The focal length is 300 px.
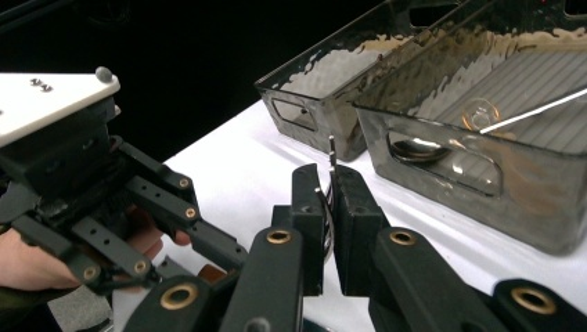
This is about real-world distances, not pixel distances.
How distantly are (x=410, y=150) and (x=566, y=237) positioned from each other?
0.416ft

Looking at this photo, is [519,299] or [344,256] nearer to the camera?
[519,299]

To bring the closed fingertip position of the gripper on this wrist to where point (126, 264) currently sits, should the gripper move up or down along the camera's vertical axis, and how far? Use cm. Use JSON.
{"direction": "down", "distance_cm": 4.0}

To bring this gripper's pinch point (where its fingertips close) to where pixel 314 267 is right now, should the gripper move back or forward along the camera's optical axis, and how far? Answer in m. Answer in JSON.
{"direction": "back", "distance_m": 0.034}

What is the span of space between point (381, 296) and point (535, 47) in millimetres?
399

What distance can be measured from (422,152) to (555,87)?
0.143 metres

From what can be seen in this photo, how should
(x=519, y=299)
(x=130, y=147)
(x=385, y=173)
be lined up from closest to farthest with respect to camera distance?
(x=519, y=299)
(x=130, y=147)
(x=385, y=173)

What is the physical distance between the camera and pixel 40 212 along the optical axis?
0.156m

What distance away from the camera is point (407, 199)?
0.806 ft

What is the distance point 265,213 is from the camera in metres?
0.305

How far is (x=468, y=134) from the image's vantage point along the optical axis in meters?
0.167

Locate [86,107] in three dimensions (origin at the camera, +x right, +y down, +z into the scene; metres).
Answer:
(-0.110, -0.032, 0.159)

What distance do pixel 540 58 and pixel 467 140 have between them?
0.799 ft

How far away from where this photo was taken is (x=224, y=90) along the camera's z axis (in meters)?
1.004

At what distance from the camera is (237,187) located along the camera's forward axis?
0.363 meters

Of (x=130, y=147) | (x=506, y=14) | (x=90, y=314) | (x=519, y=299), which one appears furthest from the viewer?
(x=90, y=314)

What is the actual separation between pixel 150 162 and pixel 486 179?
0.783 feet

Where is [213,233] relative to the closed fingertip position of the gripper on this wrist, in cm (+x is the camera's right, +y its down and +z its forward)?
(-5.3, 2.8, 5.5)

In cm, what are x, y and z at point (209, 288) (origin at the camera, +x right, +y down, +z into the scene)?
(-1.6, 2.3, 5.6)

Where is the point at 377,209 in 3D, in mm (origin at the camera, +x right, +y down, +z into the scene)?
(22, 11, 78)

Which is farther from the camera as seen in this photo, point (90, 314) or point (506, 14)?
point (90, 314)

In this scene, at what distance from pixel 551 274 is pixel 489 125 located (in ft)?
0.485

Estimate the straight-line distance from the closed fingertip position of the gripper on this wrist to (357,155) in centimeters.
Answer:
21.1

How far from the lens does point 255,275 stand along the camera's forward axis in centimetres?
5.7

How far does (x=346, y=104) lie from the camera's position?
0.283 meters

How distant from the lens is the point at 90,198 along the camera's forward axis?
16.5 cm
